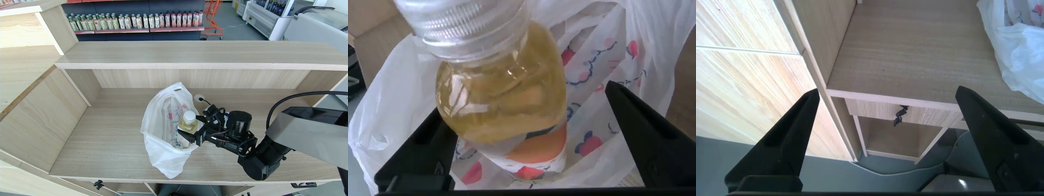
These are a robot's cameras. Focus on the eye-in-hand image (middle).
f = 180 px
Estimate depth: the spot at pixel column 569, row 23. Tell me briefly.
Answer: In this image, the depth of the spot at pixel column 569, row 23 is roughly 27.1cm.
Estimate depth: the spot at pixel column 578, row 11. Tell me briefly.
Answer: In this image, the depth of the spot at pixel column 578, row 11 is roughly 26.9cm.
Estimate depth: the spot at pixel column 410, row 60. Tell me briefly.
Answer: In this image, the depth of the spot at pixel column 410, row 60 is roughly 18.1cm.
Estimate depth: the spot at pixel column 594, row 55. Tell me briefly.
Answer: In this image, the depth of the spot at pixel column 594, row 55 is roughly 23.8cm.
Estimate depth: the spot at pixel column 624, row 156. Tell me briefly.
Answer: In this image, the depth of the spot at pixel column 624, row 156 is roughly 14.6cm.
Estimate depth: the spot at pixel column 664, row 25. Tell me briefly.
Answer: In this image, the depth of the spot at pixel column 664, row 25 is roughly 17.5cm.
